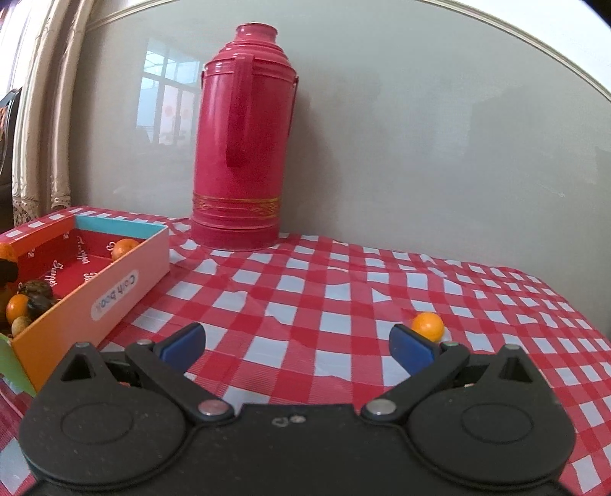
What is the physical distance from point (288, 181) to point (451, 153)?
313 mm

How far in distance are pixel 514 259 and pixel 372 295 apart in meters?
0.416

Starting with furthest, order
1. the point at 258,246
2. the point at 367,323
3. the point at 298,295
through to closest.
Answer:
the point at 258,246
the point at 298,295
the point at 367,323

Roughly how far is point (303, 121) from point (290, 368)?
425 mm

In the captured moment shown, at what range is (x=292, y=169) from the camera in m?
0.503

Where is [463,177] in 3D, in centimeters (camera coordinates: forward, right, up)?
(45.3, 31.0, 15.4)

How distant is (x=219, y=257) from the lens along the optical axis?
15.01 inches

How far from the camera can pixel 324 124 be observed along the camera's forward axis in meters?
0.467

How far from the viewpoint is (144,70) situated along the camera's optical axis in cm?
46.6

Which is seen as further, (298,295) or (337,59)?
(337,59)

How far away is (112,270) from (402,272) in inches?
13.70

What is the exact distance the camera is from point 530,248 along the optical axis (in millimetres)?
464

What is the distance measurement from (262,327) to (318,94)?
0.415m

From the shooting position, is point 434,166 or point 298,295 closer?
point 298,295

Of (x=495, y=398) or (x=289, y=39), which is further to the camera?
(x=289, y=39)

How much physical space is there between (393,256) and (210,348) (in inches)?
13.73

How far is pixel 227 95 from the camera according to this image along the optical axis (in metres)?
0.325

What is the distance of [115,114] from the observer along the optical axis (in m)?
0.508

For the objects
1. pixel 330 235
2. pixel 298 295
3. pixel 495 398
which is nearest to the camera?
pixel 495 398

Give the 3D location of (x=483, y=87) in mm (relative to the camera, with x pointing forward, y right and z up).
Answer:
(385, 357, 329)

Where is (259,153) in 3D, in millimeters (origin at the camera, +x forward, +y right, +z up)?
(372, -53, 146)

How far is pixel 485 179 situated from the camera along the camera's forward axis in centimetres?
44.5

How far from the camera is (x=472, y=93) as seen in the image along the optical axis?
0.395 meters
